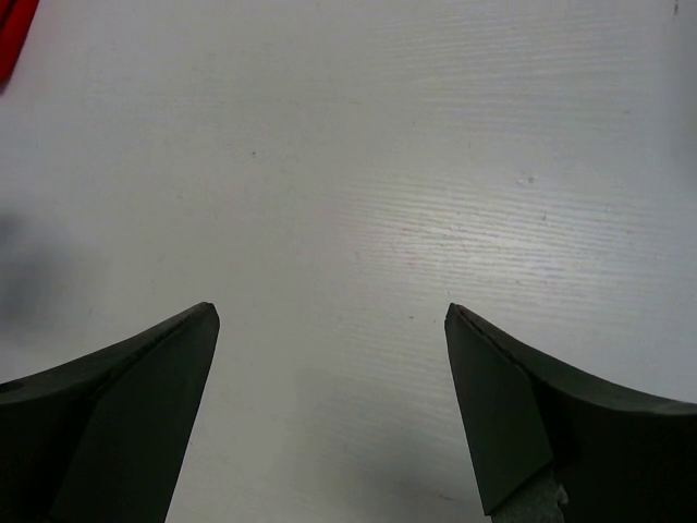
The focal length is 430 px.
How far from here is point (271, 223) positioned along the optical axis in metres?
0.292

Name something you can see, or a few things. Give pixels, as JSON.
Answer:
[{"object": "red cloth", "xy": [10, 27]}]

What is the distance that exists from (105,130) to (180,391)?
13.56 inches

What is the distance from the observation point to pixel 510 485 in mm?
93

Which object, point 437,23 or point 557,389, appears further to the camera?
point 437,23

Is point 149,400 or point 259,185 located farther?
point 259,185

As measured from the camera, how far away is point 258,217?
29.7cm

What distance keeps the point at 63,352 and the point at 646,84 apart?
0.444 meters

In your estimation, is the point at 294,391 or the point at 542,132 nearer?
the point at 542,132

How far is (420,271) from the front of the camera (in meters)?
0.248

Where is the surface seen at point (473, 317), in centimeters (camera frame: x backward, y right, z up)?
(-12.8, 3.7, -1.5)

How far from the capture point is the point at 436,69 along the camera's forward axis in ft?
0.869

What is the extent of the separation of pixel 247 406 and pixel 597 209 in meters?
0.236

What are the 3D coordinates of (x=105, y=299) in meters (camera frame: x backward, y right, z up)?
(-0.341, -0.197, -0.025)

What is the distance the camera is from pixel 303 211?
0.284m

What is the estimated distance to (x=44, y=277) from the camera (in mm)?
373

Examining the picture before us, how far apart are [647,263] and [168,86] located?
362mm

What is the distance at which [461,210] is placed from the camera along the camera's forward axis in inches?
9.64
